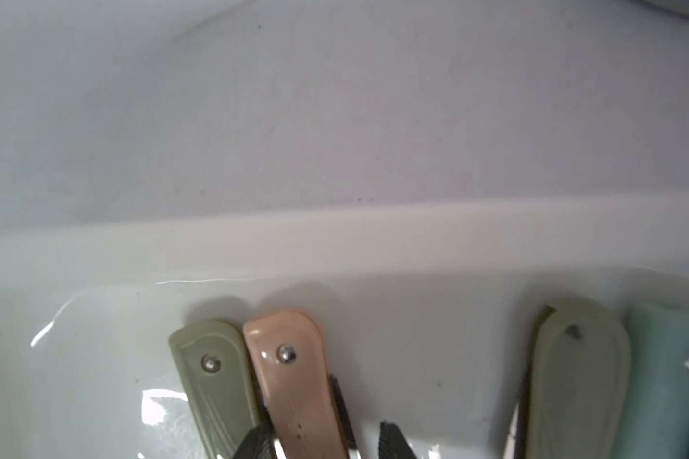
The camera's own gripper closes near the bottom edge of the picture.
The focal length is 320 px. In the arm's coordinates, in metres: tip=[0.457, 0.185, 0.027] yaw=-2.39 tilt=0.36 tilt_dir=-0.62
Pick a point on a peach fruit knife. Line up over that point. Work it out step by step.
Peach fruit knife: pixel (302, 401)
Spot straight below the gripper: (326, 445)
Offset right in the image ≈ -0.007 m
Offset up in the image ≈ 0.012 m
Image right, in the arm's axes = (cos(yaw), sin(yaw)) = (cos(-2.39), sin(-2.39)) = (-0.731, -0.683)
Image up, in the arm's axes = (-sin(yaw), cos(yaw)) = (0.683, -0.731)
Move = offset right * image right + offset up * image up = -0.007 * (-0.731, -0.683) + 0.012 * (0.683, -0.731) = (0.013, -0.004) m
Goal = tip + move = (0.457, 0.185) + (0.013, -0.004) = (0.470, 0.181) m
Length of the move = sqrt(0.013^2 + (-0.004)^2) = 0.014 m
Lined up already (within 0.02 m)? 0.014 < 0.02, so yes
